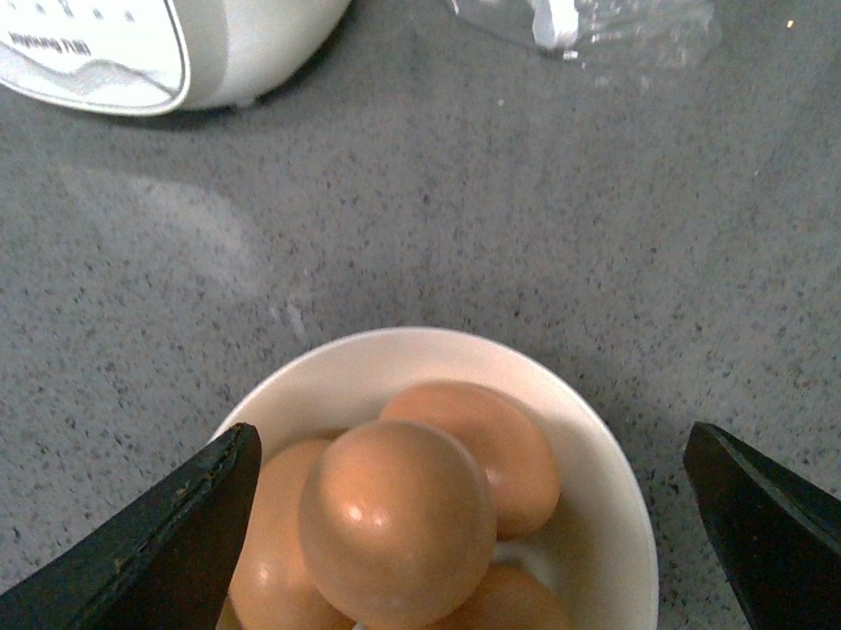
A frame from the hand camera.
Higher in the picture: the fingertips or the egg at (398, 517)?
the fingertips
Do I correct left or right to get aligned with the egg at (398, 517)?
left
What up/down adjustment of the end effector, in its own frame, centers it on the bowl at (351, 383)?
0.026 m down
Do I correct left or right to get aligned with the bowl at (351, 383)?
left
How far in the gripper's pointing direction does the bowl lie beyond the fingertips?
roughly 0.052 m
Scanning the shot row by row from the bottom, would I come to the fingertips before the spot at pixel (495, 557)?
no
